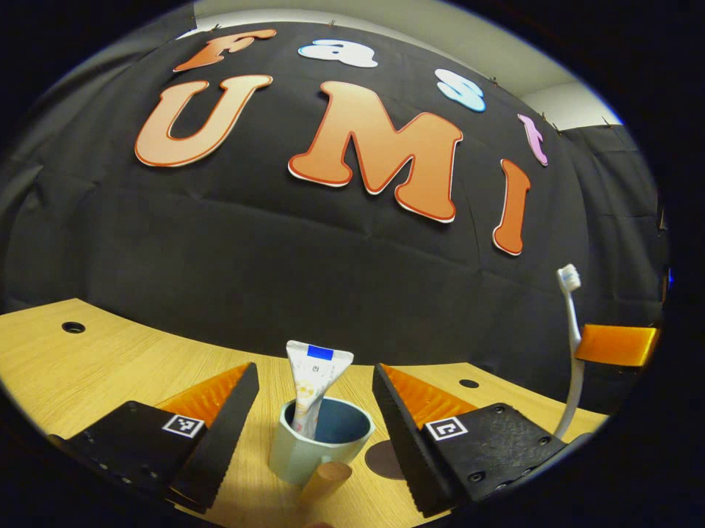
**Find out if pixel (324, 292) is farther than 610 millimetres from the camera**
No.

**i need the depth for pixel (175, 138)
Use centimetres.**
33.8 centimetres.

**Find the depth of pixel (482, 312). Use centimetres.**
58.9 centimetres.

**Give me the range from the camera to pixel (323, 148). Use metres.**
0.423 metres.

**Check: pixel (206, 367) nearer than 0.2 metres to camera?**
No.

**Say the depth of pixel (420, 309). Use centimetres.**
53.9 centimetres.

